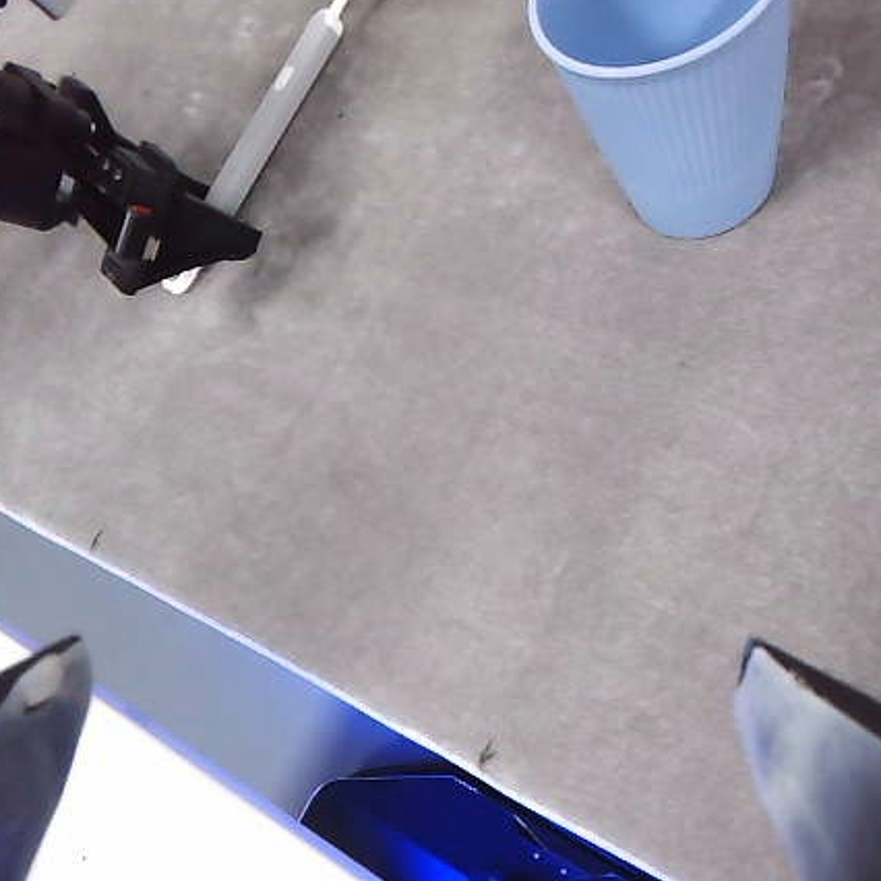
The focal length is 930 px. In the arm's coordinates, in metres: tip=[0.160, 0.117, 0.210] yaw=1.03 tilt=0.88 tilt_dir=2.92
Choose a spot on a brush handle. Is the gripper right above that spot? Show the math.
Brush handle: pixel (276, 116)
Going straight down, the gripper lands at: (636, 819)
Offset right in the image ≈ -0.151 m
Offset up in the image ≈ 0.347 m
Image right, in the arm's axes = (cos(yaw), sin(yaw)) = (cos(1.03), sin(1.03)) = (0.515, 0.857)
Image up, in the arm's axes = (-sin(yaw), cos(yaw)) = (-0.857, 0.515)
Move = offset right × image right + offset up × image up = -0.151 × (0.515, 0.857) + 0.347 × (-0.857, 0.515) = (-0.375, 0.049) m
Target = tip + move = (0.160, 0.117) + (-0.375, 0.049) = (-0.215, 0.166) m
Length of the move = √((-0.375)² + 0.049²) = 0.378 m
Lined up (within 0.02 m)? 0.378 ≥ 0.02, so no
